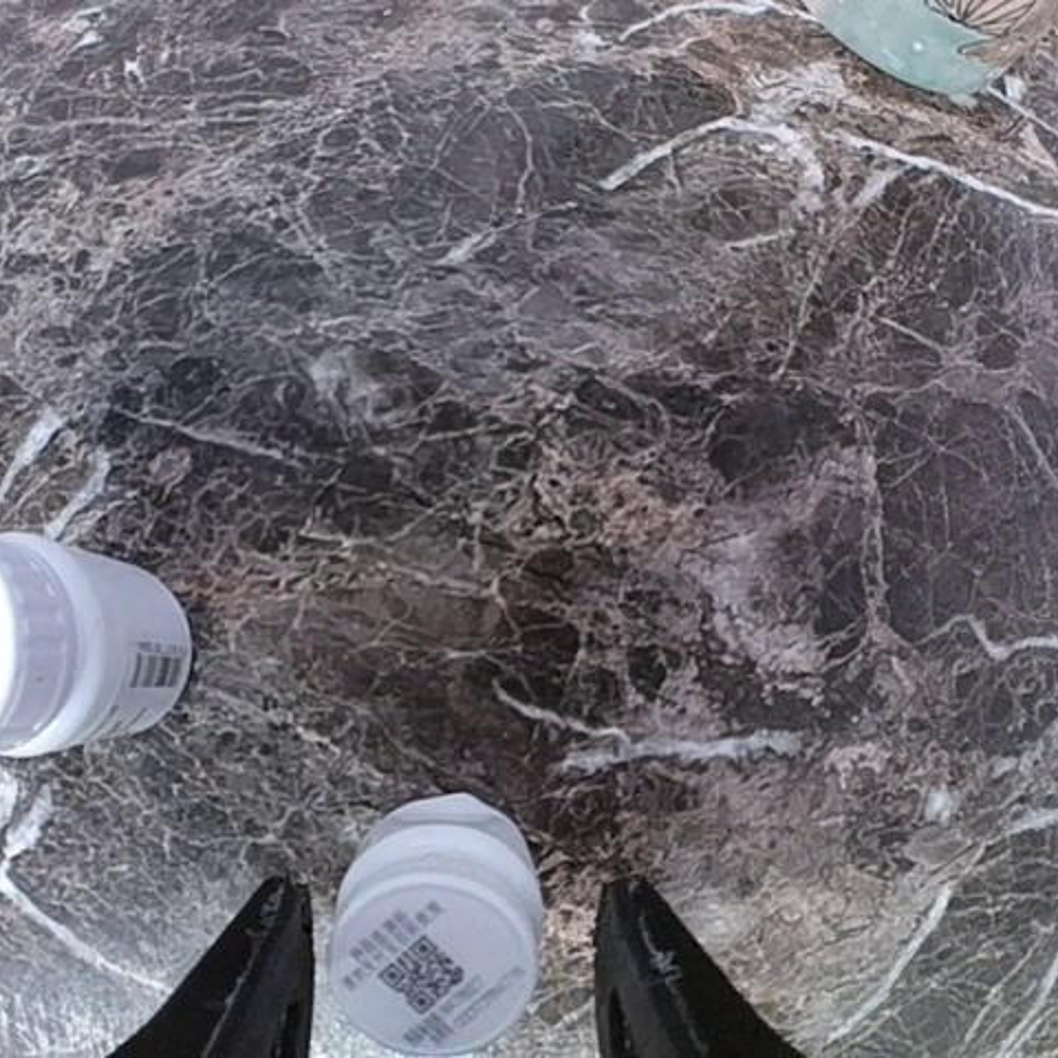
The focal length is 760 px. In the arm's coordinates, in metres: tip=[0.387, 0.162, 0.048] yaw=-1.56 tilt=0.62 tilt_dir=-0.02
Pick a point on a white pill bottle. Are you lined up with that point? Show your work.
White pill bottle: at (439, 913)
Spot straight below the gripper: (453, 914)
Error right in the picture ≈ -0.002 m
Error up in the picture ≈ 0.005 m
Picture right, in the arm's axes = (cos(yaw), sin(yaw)) = (cos(-1.56), sin(-1.56)) = (0.011, -1.000)
Picture up, in the arm's axes = (-sin(yaw), cos(yaw)) = (1.000, 0.011)
Move = error right * picture right + error up * picture up = -0.002 * (0.011, -1.000) + 0.005 * (1.000, 0.011) = (0.005, 0.002) m
New position = tip + move = (0.387, 0.162) + (0.005, 0.002) = (0.392, 0.164) m
Distance to move = sqrt(0.005^2 + 0.002^2) = 0.005 m
Lined up (within 0.02 m)? 0.005 < 0.02, so yes
